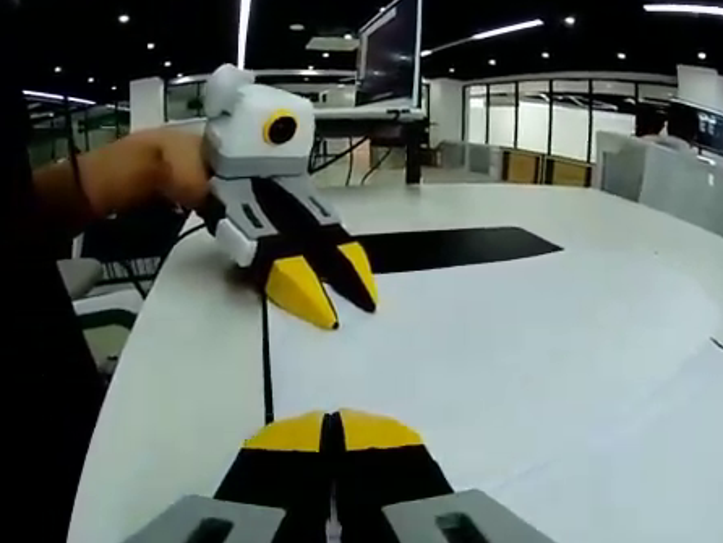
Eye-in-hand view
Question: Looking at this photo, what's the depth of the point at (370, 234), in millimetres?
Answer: It's 382 mm away.

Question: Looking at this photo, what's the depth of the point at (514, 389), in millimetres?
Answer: It's 148 mm away.

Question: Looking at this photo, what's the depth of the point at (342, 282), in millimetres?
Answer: It's 225 mm away.

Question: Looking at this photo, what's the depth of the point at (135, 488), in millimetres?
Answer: It's 86 mm away.

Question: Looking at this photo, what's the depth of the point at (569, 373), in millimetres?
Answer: It's 155 mm away.

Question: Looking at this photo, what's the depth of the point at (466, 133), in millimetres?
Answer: It's 5686 mm away.

